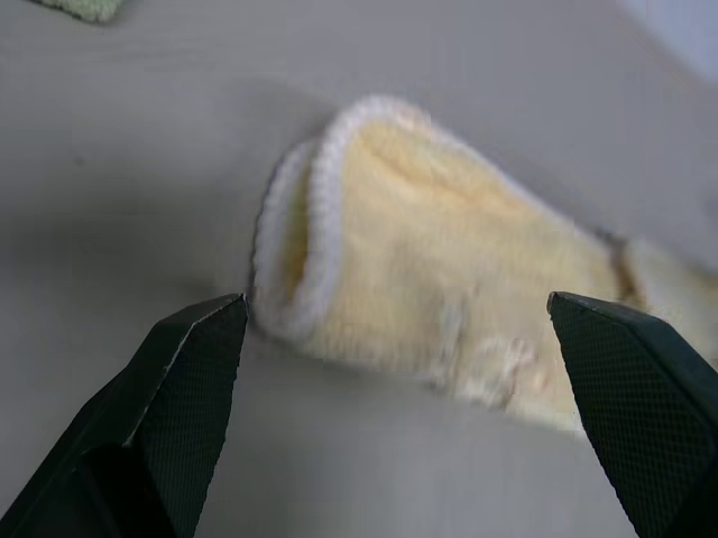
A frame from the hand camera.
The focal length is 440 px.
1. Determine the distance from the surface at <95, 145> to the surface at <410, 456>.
13.2 centimetres.
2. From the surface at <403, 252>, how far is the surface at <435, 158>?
5.2 centimetres.
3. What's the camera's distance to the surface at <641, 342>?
7.0 centimetres.
